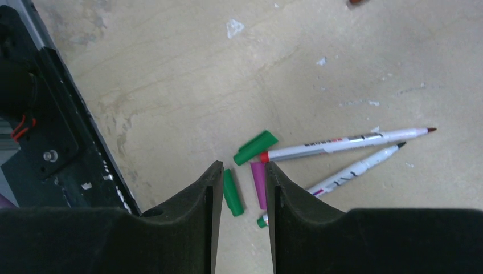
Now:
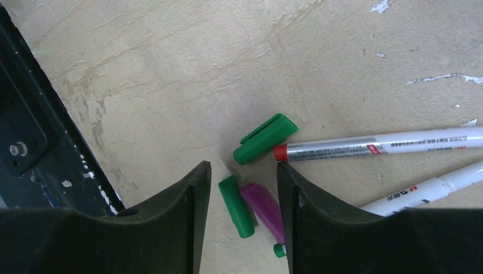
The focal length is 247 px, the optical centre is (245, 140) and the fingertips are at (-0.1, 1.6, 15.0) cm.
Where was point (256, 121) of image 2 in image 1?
[246, 130]
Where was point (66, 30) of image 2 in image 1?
[108, 67]
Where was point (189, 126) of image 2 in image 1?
[198, 135]
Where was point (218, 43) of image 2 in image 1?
[222, 79]
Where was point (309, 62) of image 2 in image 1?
[281, 92]
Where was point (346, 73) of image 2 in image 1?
[303, 99]
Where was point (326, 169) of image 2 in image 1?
[294, 164]
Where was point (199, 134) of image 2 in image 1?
[205, 141]
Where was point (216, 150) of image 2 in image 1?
[218, 152]
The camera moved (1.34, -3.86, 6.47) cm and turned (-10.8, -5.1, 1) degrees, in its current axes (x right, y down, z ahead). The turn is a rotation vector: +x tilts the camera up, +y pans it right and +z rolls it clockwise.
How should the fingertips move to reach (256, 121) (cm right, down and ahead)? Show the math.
In image 1: (246, 130)
Lens distortion: small
With the camera's turn undone = (246, 130) rotated by (10.8, 5.1, -1) degrees = (268, 82)
Parallax in y = 82 - 121 = -39 px
Pixels from centre = 82 - 140 = -58 px
Depth = (focal length · move down - pixels from centre · move ahead) / parallax = (247 · (-3.86) - (-58) · 6.47) / (-39) = (-953.42 - (-375.26)) / (-39) = -578.16 / (-39) = 14.8 cm
Right of the camera = (x - centre x) · depth / focal length = (256 - 245) · 14.8 / 247 = 0.7 cm
Down from the camera = (y - centre y) · depth / focal length = (121 - 140) · 14.8 / 247 = -1.1 cm
From the fingertips = (right, down, depth) - fingertips = (0.7, -1.1, 14.8) - (-0.1, 1.6, 15.0) = (0.8, -2.7, -0.2) cm
Between the fingers? no
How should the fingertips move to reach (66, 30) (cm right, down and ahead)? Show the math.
In image 1: (108, 67)
Lens distortion: small
With the camera's turn undone = (108, 67) rotated by (10.8, 5.1, -1) degrees = (125, 20)
Parallax in x = 125 - 66 = 59 px
Pixels from centre = 125 - 245 = -120 px
Depth = (focal length · move right - pixels from centre · move ahead) / parallax = (247 · 1.34 - (-120) · 6.47) / 59 = (330.98 - (-776.4)) / 59 = 1107.38 / 59 = 18.8 cm
Right of the camera ≈ -13.9 cm
Down from the camera ≈ -8.5 cm
From the fingertips = (right, down, depth) - fingertips = (-13.9, -8.5, 18.8) - (-0.1, 1.6, 15.0) = (-13.8, -10.1, 3.8) cm
Between the fingers? no
